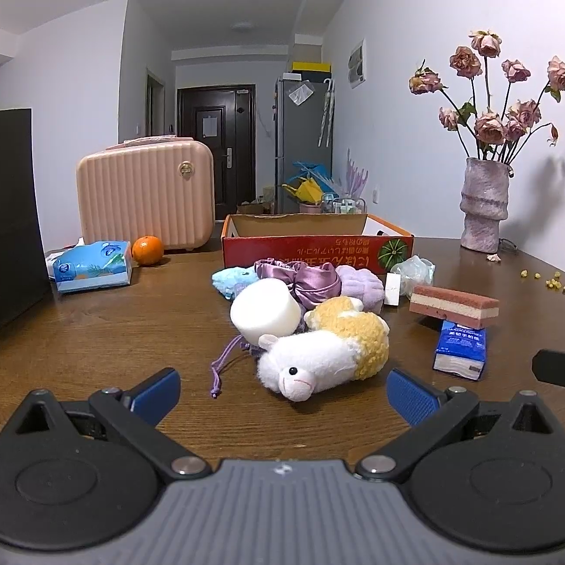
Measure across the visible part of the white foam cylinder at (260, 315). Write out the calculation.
Actual size ≈ 5.6 cm
Endpoints: (238, 331), (291, 295)
Size in the image = √((291 - 238)² + (331 - 295)²) = 64 px
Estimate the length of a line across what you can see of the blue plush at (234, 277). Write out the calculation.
Actual size ≈ 5.2 cm
Endpoints: (217, 291), (247, 268)
Size in the image = √((247 - 217)² + (291 - 268)²) = 38 px
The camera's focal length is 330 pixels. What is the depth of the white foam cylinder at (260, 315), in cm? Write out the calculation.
Depth = focal length · actual size / size in the image = 330 · 5.6 / 64 = 28.9 cm
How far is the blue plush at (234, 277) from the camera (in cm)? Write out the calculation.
Depth = focal length · actual size / size in the image = 330 · 5.2 / 38 = 45.2 cm
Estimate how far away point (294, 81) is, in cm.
267.8
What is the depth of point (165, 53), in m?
3.24
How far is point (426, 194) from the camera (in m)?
1.38
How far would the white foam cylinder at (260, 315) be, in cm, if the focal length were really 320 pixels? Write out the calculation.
Depth = focal length · actual size / size in the image = 320 · 5.6 / 64 = 28.0 cm
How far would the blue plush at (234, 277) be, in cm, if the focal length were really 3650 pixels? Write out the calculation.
Depth = focal length · actual size / size in the image = 3650 · 5.2 / 38 = 499.5 cm
